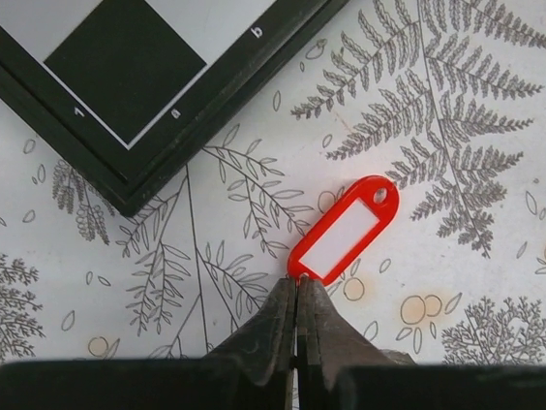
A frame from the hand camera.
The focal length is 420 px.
Edge to edge, how wide is the red-tagged key? Measure in millimetres.
Answer: 19
Along whichever side is longest, how long is the red-tagged key? Measure in millimetres.
Answer: 46
